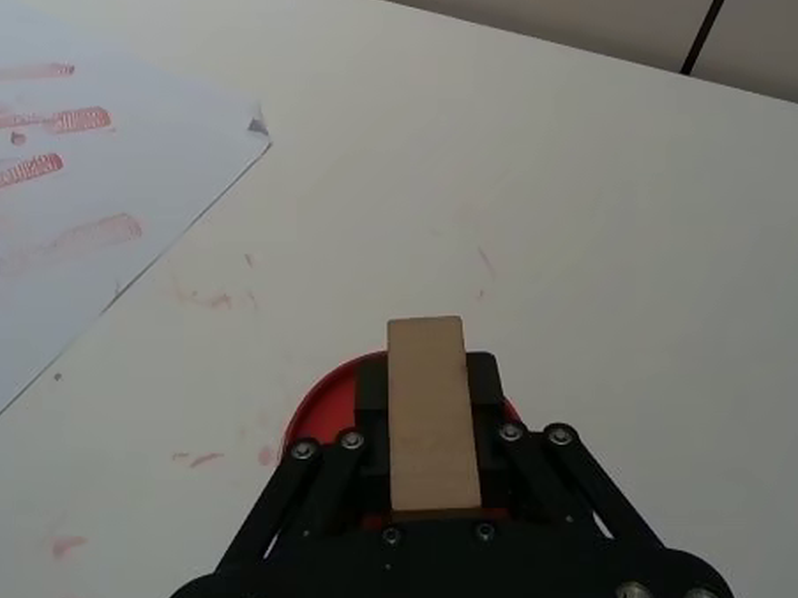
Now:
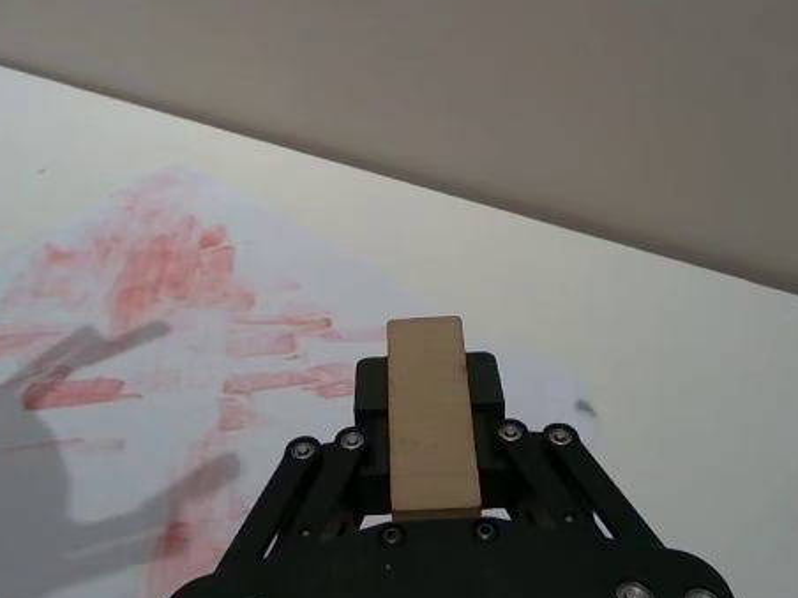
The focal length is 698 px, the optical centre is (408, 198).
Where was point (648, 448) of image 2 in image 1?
[315, 158]
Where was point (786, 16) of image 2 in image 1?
out of view
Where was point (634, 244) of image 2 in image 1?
out of view
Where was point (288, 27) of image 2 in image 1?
out of view
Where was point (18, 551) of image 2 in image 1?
out of view
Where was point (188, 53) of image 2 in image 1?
out of view
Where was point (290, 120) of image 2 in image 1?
out of view
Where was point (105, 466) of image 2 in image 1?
out of view
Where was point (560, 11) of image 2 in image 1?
out of view
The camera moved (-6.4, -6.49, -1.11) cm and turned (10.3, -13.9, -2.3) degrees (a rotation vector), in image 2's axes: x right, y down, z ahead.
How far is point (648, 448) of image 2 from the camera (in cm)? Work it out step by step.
Same point in image 1: (315, 158)
Lens distortion: small
Corrected for the turn = (315, 158) rotated by (-10.3, 13.9, 2.3) degrees = (485, 284)
Shift in y = 284 - 448 = -164 px
Pixels from centre = 284 - 198 = 86 px
Depth = (focal length × move down - pixels from centre × move ahead) / shift = (698 × (-6.49) - 86 × (-1.11)) / (-164) = (-4530.02 - (-95.46)) / (-164) = -4434.56 / (-164) = 27.0 cm
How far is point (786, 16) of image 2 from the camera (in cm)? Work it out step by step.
Same point in image 1: out of view, so can't triangulate
Depth ≈ 26.7 cm
